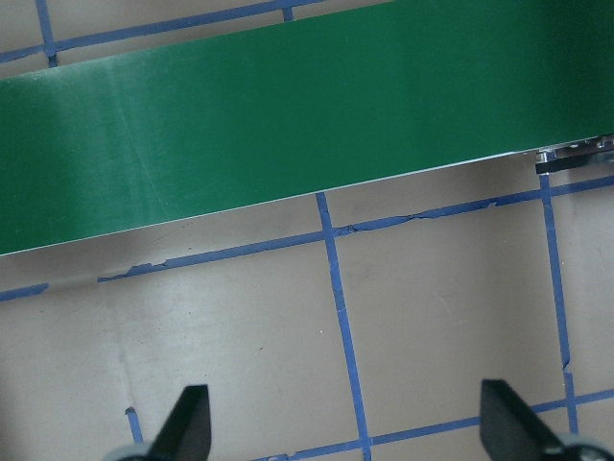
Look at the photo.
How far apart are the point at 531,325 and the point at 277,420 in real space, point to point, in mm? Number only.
301
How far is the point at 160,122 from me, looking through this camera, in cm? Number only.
38.9
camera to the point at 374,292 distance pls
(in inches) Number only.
19.1
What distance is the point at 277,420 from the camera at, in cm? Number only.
49.8
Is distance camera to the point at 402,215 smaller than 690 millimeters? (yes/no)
Yes
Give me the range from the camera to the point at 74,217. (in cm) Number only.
39.6
